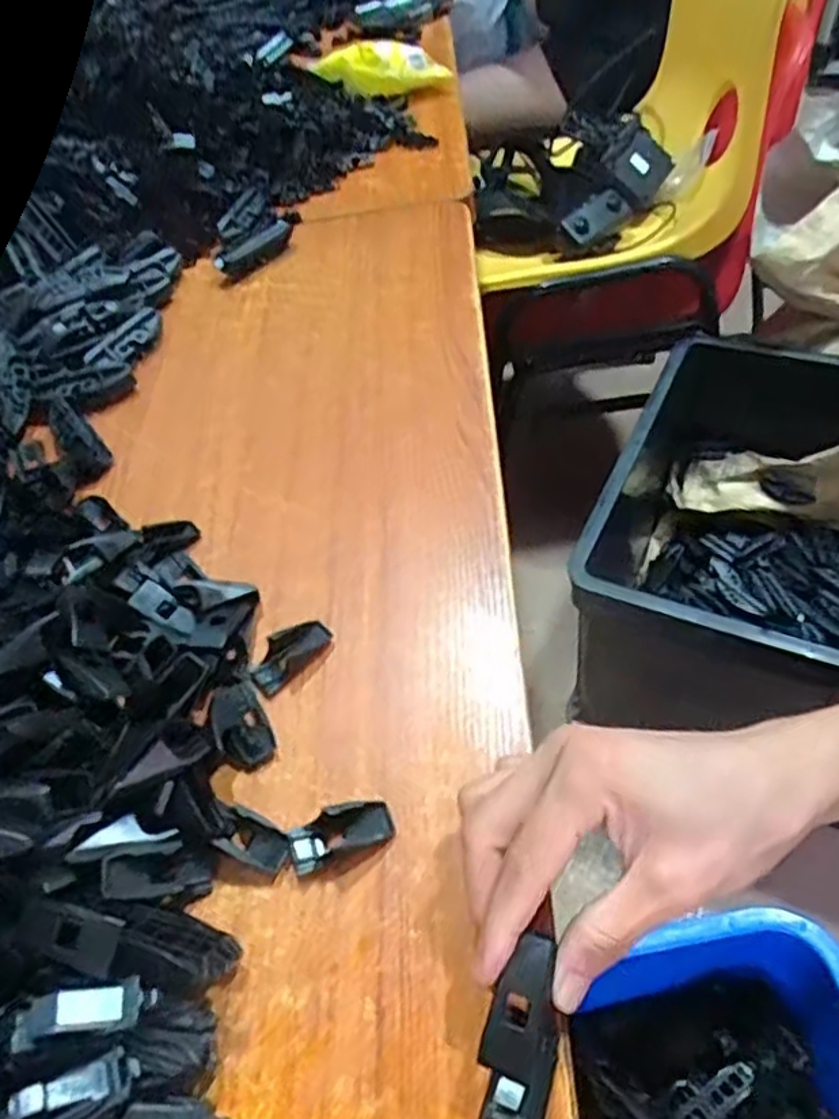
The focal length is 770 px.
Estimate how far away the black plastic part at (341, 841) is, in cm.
31.0
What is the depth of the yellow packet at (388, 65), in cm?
80.2
